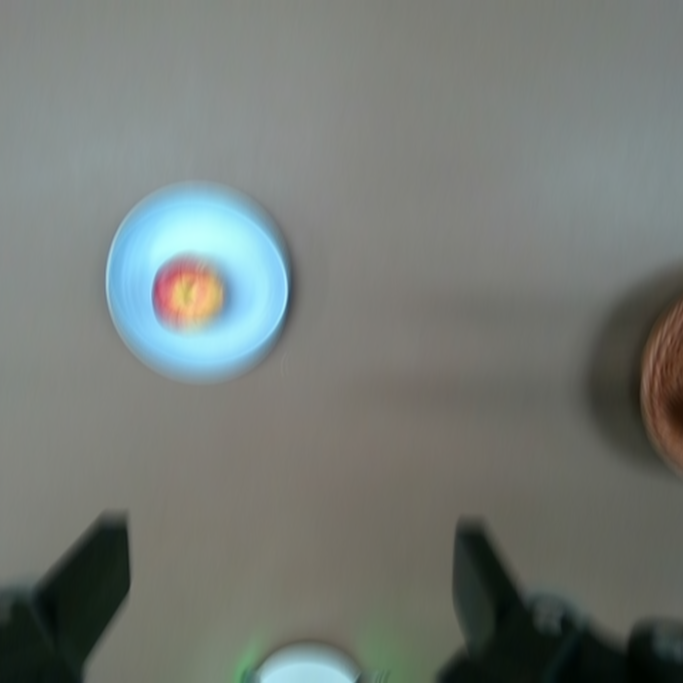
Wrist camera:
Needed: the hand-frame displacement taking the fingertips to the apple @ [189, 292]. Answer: 13.1 cm left, then 8.3 cm up, then 40.7 cm forward.
